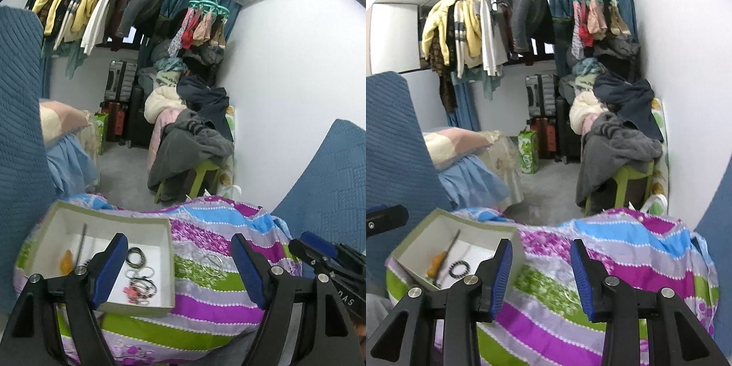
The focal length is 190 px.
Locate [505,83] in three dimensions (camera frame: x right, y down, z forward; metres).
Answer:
(-0.523, -1.251, 2.117)

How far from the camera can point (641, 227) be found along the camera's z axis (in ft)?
1.434

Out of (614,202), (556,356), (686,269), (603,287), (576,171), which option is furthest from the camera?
(576,171)

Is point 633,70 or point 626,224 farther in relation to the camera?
point 633,70

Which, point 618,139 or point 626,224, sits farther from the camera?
point 618,139

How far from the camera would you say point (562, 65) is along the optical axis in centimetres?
173.3

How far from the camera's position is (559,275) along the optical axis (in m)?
0.365

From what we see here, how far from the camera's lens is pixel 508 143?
985 millimetres

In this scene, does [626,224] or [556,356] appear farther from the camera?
[626,224]

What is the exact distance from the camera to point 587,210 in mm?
1057

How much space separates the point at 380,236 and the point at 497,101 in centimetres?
232.3

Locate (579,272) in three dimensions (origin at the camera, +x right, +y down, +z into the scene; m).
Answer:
(0.017, 0.048, 0.093)

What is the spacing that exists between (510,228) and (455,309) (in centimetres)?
30.3

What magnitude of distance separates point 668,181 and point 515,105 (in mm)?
2019

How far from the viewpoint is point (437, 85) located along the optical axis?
2.045 metres

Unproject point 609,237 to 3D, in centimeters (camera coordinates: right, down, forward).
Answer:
(15.2, 13.3, 44.1)

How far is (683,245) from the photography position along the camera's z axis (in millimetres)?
356

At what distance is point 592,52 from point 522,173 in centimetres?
120.6

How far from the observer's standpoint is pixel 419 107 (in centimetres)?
185.1

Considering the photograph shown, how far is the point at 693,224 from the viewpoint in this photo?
1.691 ft

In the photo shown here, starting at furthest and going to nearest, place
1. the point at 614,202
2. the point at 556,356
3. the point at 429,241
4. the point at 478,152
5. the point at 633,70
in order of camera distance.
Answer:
the point at 633,70
the point at 614,202
the point at 478,152
the point at 429,241
the point at 556,356

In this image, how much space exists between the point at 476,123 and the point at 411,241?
245.6cm

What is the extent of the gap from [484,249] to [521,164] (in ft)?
4.147
